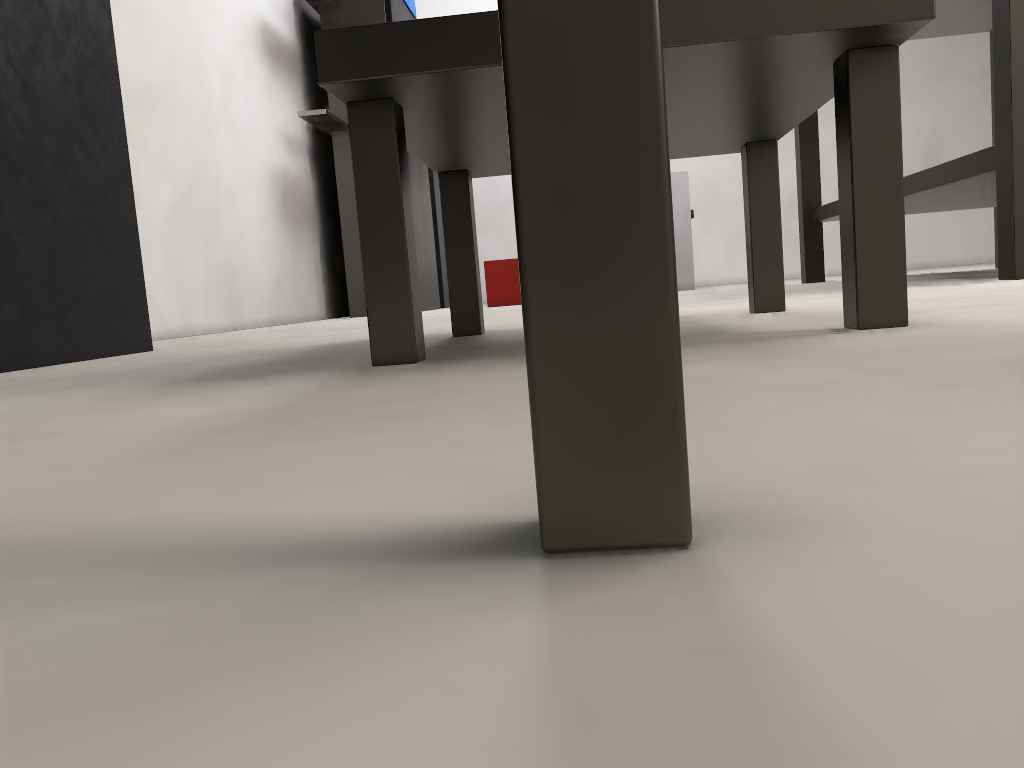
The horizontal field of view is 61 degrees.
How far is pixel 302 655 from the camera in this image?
0.436 ft

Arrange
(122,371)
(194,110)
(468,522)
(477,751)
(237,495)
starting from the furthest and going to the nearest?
(194,110)
(122,371)
(237,495)
(468,522)
(477,751)

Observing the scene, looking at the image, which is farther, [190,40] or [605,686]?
[190,40]

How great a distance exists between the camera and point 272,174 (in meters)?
3.602

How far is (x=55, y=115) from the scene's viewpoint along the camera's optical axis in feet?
4.515

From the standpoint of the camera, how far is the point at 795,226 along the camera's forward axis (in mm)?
5404

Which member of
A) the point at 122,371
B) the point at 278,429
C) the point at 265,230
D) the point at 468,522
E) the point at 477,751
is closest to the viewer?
the point at 477,751

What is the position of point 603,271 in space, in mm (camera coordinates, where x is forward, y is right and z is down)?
(165, 17, -21)

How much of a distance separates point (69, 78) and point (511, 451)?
144.0 centimetres

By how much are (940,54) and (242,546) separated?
236.85 inches

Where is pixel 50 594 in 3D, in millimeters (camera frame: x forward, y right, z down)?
(174, -92, 42)

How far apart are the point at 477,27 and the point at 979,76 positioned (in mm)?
5603

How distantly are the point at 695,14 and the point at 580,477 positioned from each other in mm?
552

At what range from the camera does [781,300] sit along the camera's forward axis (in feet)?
3.710

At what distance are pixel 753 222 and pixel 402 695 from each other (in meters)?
1.087

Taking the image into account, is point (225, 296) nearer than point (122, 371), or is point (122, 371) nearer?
point (122, 371)

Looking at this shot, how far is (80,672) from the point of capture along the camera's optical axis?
0.438 feet

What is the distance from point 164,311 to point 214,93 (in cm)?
94.0

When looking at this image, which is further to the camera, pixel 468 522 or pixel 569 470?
pixel 468 522

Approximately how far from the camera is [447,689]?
117 millimetres

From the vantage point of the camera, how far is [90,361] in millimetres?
1369

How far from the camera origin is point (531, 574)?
162 mm

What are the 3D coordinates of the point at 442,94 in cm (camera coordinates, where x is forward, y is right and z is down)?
(72.0, -5.7, -23.9)
